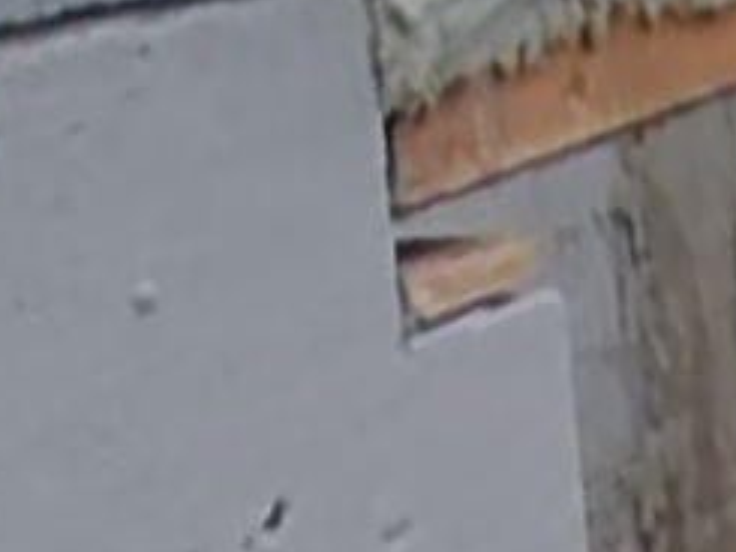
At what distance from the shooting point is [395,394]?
543 mm

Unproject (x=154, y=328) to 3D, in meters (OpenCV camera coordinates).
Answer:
(-0.045, 0.011, 0.474)

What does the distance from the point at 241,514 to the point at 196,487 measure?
0.02 meters

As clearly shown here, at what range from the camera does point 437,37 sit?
21.72 inches

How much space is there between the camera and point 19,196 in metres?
0.44

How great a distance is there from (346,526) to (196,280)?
0.274 feet

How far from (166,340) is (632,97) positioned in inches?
8.74

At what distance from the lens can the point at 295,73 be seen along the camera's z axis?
20.09 inches

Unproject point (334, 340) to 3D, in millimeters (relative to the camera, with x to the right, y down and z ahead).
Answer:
(-8, 15, 525)

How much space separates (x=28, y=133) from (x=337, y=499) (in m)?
0.13

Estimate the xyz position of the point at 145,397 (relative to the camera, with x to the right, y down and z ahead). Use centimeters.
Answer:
(-4.7, 2.6, 47.3)

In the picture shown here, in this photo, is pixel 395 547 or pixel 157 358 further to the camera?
pixel 395 547

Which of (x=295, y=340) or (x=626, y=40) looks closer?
(x=295, y=340)

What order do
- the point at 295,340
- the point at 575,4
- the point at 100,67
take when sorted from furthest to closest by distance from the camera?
1. the point at 575,4
2. the point at 295,340
3. the point at 100,67

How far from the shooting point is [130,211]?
18.29 inches

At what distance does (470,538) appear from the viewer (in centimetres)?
57.5

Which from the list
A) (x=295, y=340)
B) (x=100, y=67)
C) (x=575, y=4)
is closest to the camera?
(x=100, y=67)

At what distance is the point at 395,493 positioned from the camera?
547 mm

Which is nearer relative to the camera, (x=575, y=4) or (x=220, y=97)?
(x=220, y=97)

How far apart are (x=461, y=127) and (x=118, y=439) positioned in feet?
0.49

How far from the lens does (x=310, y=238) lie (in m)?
0.52

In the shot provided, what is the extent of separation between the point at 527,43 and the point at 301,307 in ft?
0.39

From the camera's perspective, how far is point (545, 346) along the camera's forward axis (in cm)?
60.6
